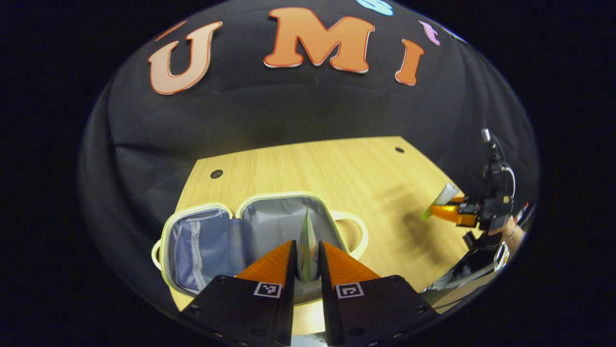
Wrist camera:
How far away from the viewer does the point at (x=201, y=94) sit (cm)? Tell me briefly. Somewhere near 36.6 cm.
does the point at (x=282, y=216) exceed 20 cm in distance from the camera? yes
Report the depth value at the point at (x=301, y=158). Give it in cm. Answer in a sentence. I'd estimate 65.1 cm.
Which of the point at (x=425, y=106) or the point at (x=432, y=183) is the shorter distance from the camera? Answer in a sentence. The point at (x=432, y=183) is closer.
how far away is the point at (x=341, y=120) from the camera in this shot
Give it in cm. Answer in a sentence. The camera is 63.0 cm from the point at (x=341, y=120).
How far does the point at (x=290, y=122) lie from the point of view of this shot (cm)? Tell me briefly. Around 58.7 cm.
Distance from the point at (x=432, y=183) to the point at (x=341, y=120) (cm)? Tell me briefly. About 53.4 cm, straight-line.
